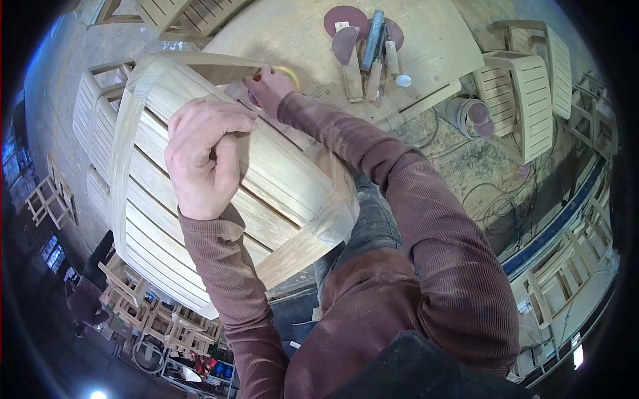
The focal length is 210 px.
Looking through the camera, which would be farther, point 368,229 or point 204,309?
point 368,229

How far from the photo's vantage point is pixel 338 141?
0.906 feet

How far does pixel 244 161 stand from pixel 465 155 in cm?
136.4

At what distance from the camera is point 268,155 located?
177 millimetres

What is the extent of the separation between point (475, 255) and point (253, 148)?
0.211 meters

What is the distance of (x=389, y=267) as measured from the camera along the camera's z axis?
376 mm

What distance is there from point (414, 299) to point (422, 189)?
114mm

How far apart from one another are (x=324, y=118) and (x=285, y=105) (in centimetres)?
7.4

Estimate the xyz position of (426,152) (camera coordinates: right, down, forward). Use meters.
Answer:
(0.668, -0.288, 1.050)

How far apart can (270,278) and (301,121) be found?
236 mm

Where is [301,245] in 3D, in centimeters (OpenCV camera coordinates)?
(-1.3, 4.8, 22.2)

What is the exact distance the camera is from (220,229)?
17.4cm

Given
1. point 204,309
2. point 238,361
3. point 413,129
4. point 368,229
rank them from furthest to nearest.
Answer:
point 413,129 → point 368,229 → point 204,309 → point 238,361

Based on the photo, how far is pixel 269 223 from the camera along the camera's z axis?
207 millimetres

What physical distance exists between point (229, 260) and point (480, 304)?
23.5 cm

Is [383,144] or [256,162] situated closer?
[256,162]

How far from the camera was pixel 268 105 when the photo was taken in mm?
330

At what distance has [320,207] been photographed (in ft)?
0.660

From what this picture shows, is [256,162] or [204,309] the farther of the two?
[204,309]

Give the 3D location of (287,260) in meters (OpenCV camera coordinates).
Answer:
(-0.031, 0.071, 0.239)

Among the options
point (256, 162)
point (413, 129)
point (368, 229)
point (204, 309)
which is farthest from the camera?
point (413, 129)

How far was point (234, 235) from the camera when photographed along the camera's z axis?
0.622 ft

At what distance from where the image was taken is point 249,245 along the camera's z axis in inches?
9.00
